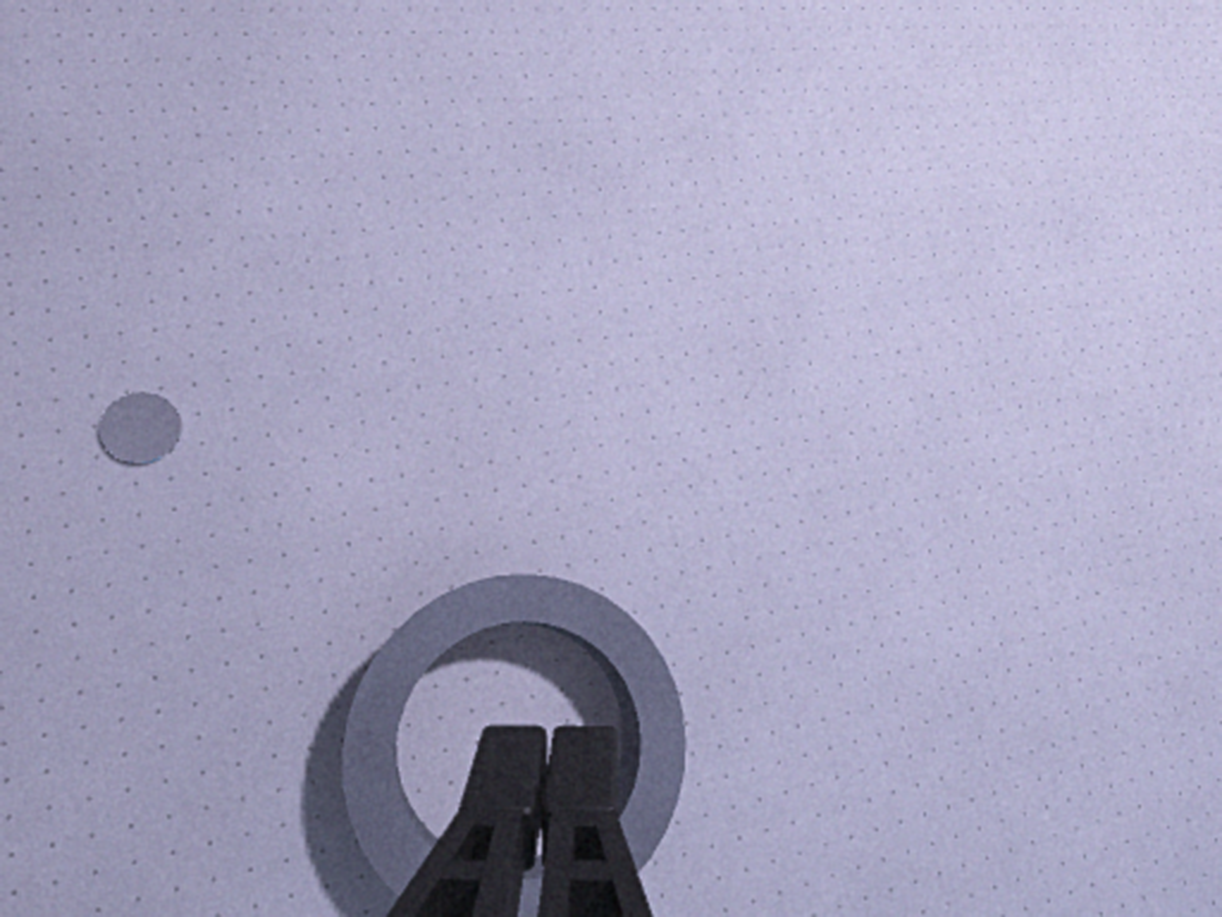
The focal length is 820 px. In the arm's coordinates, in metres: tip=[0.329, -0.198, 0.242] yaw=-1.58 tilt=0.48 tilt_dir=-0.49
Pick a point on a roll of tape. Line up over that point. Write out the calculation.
Roll of tape: pixel (476, 610)
Where the gripper would land: (476, 695)
Error right in the image ≈ -0.003 m
Error up in the image ≈ 0.028 m
Image right, in the arm's axes = (cos(yaw), sin(yaw)) = (cos(-1.58), sin(-1.58)) = (-0.009, -1.000)
Image up, in the arm's axes = (-sin(yaw), cos(yaw)) = (1.000, -0.009)
Move = error right × image right + error up × image up = -0.003 × (-0.009, -1.000) + 0.028 × (1.000, -0.009) = (0.028, 0.003) m
Goal = tip + move = (0.329, -0.198) + (0.028, 0.003) = (0.357, -0.195) m
Distance to move = √(0.028² + 0.003²) = 0.028 m
Lined up before the move (within 0.02 m)? 0.028 ≥ 0.02, so no
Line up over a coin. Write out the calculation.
Coin: pixel (139, 428)
Where the gripper would land: (476, 695)
Error right in the image ≈ -0.113 m
Error up in the image ≈ 0.086 m
Image right, in the arm's axes = (cos(yaw), sin(yaw)) = (cos(-1.58), sin(-1.58)) = (-0.009, -1.000)
Image up, in the arm's axes = (-sin(yaw), cos(yaw)) = (1.000, -0.009)
Move = error right × image right + error up × image up = -0.113 × (-0.009, -1.000) + 0.086 × (1.000, -0.009) = (0.087, 0.112) m
Goal = tip + move = (0.329, -0.198) + (0.087, 0.112) = (0.416, -0.086) m
Distance to move = √(0.087² + 0.112²) = 0.142 m
Lined up before the move (within 0.02 m)? 0.142 ≥ 0.02, so no
